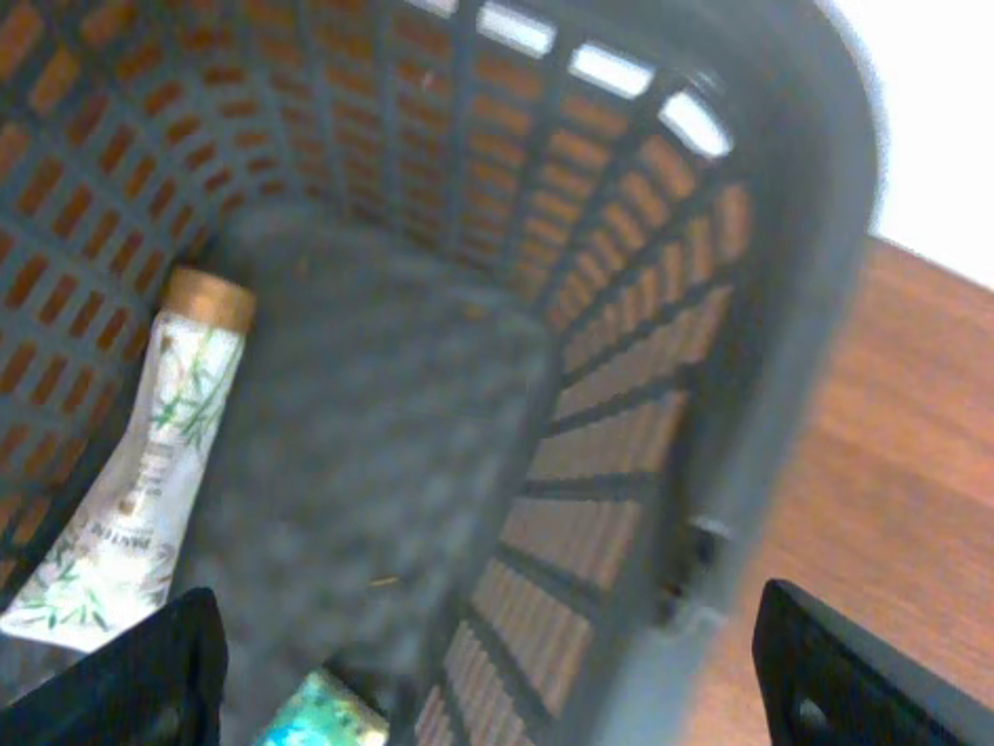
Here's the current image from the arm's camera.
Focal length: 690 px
[request] In a horizontally mirrored copy of this shot, the white tube sits on which side of the translucent teal packet near column 327, row 725, left or right?
[reply] right
[request] Which side of the white tube, left or right, should a spoon go if it must sit between the white tube and the translucent teal packet near column 327, row 725 in the picture?
[reply] right
[request] Plotting raw top-origin pixel (x, y) centers on a standard y-up chart, which point sits nearer the chart's bottom, the white tube or the translucent teal packet near column 327, row 725?
[reply] the white tube
